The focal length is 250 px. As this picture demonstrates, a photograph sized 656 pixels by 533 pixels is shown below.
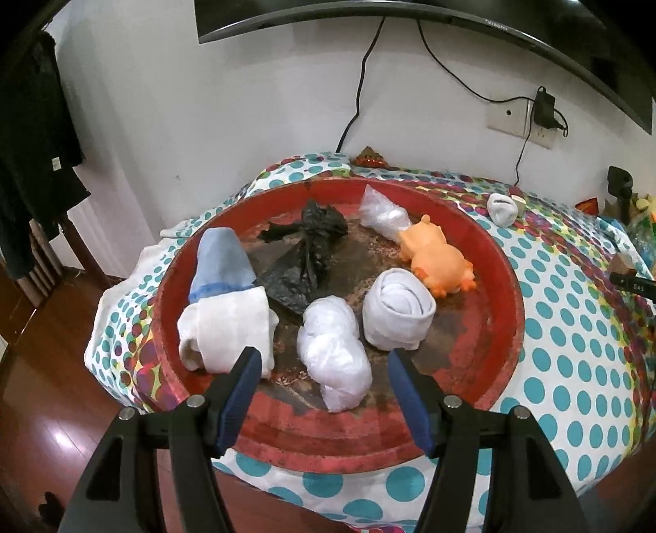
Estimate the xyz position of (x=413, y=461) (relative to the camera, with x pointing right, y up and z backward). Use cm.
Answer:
(5.5, -11.0, -11.9)

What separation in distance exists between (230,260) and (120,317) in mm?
337

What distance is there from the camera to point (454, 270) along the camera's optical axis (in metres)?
0.184

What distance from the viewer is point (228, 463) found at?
0.125m

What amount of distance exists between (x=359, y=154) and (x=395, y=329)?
16.05 inches

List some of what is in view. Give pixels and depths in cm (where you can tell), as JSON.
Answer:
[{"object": "orange toy pig", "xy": [439, 258], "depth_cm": 19.0}, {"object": "black plastic bag", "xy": [306, 246], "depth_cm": 22.2}, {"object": "clear bag", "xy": [381, 213]}, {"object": "rolled white sock", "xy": [398, 308], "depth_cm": 15.4}, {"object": "round red tray", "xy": [496, 263], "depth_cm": 19.4}]

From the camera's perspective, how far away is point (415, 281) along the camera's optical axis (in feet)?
0.552

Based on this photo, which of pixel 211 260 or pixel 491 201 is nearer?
pixel 211 260

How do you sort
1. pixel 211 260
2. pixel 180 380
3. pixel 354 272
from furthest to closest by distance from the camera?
pixel 354 272, pixel 211 260, pixel 180 380

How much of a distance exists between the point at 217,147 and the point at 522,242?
620 mm

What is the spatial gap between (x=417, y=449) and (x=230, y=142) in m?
0.602

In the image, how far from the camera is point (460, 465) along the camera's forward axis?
0.147ft

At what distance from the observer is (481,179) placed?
399mm

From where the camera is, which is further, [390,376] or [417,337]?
[417,337]

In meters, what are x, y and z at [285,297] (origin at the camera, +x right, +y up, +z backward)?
(-0.030, -0.012, -0.199)

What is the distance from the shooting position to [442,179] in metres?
0.398

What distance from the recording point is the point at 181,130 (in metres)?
0.457

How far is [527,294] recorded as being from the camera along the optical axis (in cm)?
20.2
